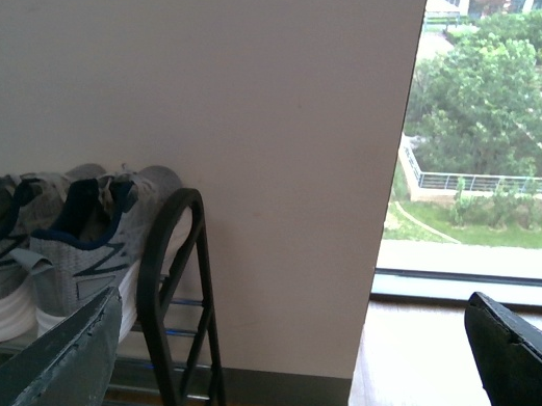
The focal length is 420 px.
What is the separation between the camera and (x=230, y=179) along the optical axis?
546 millimetres

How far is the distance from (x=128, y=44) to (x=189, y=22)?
0.252 ft

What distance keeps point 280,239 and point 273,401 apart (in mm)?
422

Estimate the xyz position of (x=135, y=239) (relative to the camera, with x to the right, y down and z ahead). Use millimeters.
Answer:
(-124, 33, 375)

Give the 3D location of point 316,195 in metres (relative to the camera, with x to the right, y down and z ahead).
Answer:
(0.060, -0.009, 0.554)

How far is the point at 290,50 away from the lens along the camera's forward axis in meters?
0.462

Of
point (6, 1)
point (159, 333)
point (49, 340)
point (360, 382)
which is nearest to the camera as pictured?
point (49, 340)

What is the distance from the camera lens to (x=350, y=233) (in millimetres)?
582

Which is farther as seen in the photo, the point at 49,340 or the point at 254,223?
the point at 254,223

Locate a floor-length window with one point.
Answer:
[499,111]

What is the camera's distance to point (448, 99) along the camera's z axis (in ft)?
2.850

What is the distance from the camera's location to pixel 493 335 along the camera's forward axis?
0.292ft

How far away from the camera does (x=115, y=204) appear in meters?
0.399

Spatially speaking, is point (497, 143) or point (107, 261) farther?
point (497, 143)

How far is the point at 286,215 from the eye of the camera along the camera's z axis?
0.570 m

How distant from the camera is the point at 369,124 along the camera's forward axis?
50.1 centimetres

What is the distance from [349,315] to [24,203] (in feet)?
1.616

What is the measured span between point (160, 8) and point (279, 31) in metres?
0.131
